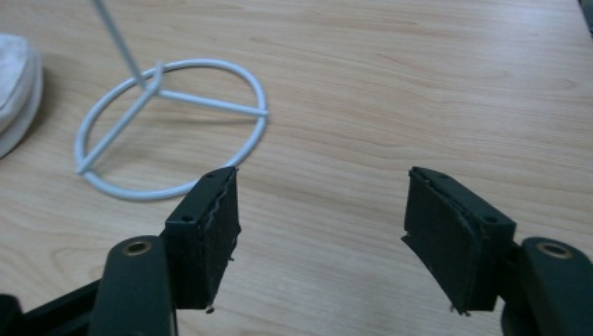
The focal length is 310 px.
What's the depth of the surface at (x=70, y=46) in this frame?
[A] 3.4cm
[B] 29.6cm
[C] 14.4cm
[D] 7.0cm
B
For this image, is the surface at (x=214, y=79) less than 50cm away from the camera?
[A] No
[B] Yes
B
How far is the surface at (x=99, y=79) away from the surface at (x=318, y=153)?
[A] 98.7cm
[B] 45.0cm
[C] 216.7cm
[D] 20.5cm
D
